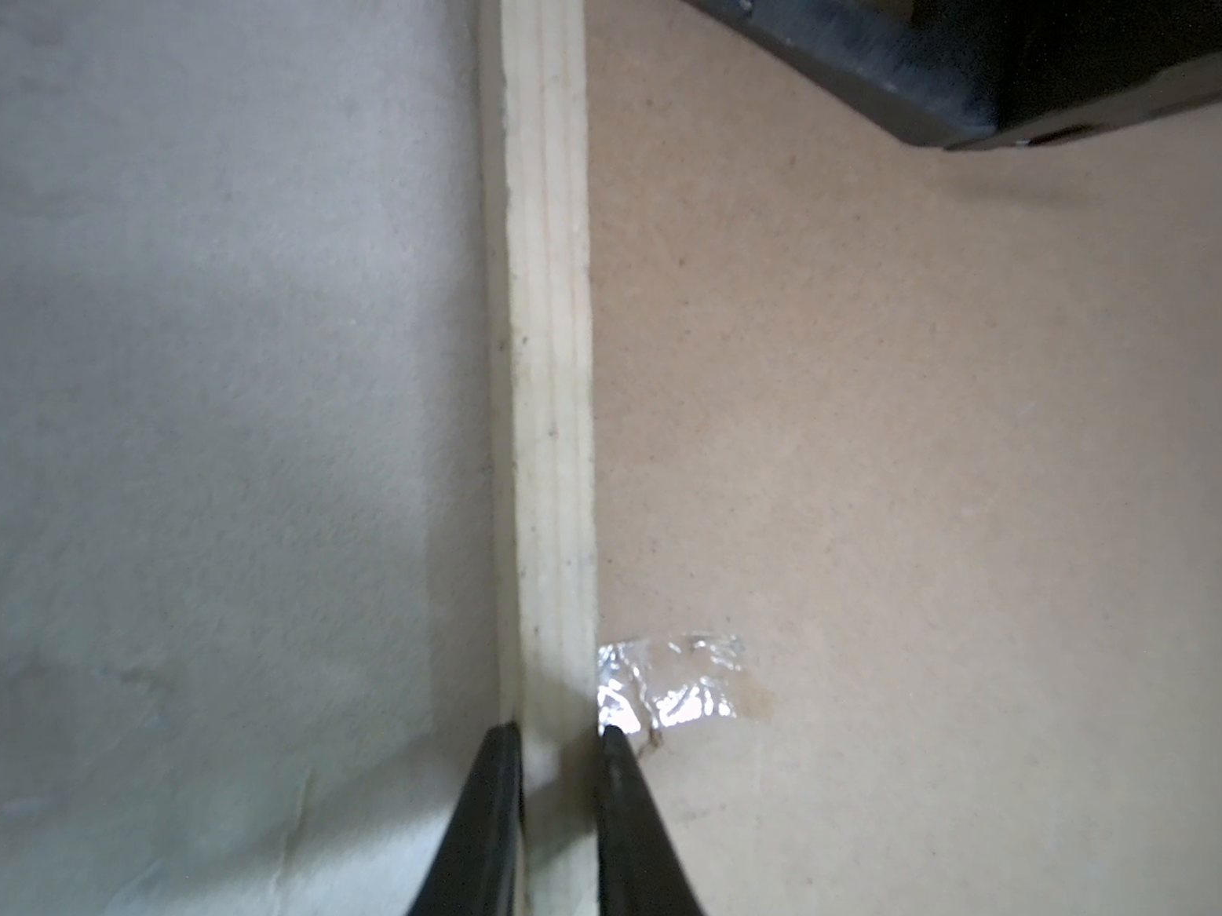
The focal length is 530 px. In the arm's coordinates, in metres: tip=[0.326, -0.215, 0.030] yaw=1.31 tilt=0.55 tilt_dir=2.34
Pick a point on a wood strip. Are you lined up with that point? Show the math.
Wood strip: pixel (530, 338)
Spot straight below the gripper: (552, 759)
Gap right in the image ≈ -0.007 m
Gap up in the image ≈ 0.069 m
Image right, in the arm's axes = (cos(yaw), sin(yaw)) = (cos(1.31), sin(1.31)) = (0.258, 0.966)
Image up, in the arm's axes = (-sin(yaw), cos(yaw)) = (-0.966, 0.258)
Move = gap right · image right + gap up · image up = -0.007 · (0.258, 0.966) + 0.069 · (-0.966, 0.258) = (-0.068, 0.011) m
Target = tip + move = (0.326, -0.215) + (-0.068, 0.011) = (0.258, -0.204) m
Length of the move = √((-0.068)² + 0.011²) = 0.069 m
Lined up (within 0.02 m)? 0.069 ≥ 0.02, so no
